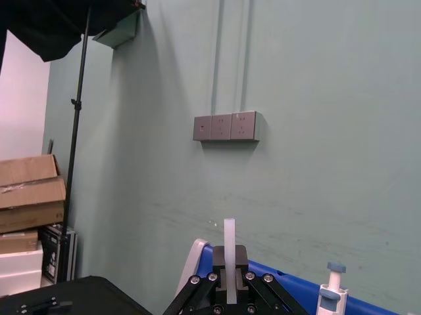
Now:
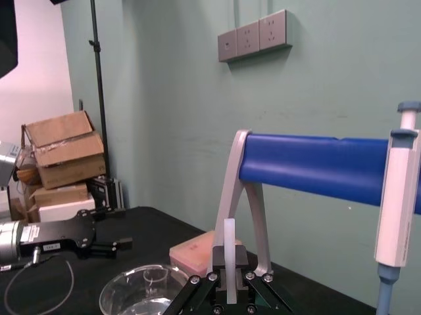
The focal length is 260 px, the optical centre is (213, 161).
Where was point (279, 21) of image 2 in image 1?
[249, 119]
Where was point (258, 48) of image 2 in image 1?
[229, 138]
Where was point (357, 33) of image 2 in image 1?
[313, 144]
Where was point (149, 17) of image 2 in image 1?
[135, 83]
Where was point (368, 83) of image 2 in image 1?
[320, 188]
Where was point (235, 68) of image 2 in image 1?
[208, 148]
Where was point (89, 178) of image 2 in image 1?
[43, 225]
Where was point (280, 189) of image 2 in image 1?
hidden
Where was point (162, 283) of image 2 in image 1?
out of view
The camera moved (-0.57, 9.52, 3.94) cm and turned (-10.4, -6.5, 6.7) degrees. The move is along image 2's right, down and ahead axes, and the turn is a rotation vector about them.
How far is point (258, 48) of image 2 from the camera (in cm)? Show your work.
Match in image 1: (229, 138)
Lens distortion: small
Corrected for the turn = (229, 138) rotated by (10.4, 6.5, -6.7) degrees = (254, 85)
Disparity in y = 85 - 48 = 37 px
Pixels from centre = 85 - 161 = -76 px
Depth = (focal length * move down - pixels from centre * move ahead) / disparity = (260 * 9.52 - (-76) * 3.94) / 37 = (2475.2 - (-299.44)) / 37 = 2774.64 / 37 = 75.0 cm
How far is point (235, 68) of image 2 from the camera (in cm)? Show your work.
Match in image 1: (208, 148)
Lens distortion: small
Corrected for the turn = (208, 148) rotated by (10.4, 6.5, -6.7) degrees = (233, 99)
Disparity in y = 99 - 68 = 31 px
Pixels from centre = 99 - 161 = -62 px
Depth = (focal length * move down - pixels from centre * move ahead) / disparity = (260 * 9.52 - (-62) * 3.94) / 31 = (2475.2 - (-244.28)) / 31 = 2719.48 / 31 = 87.7 cm
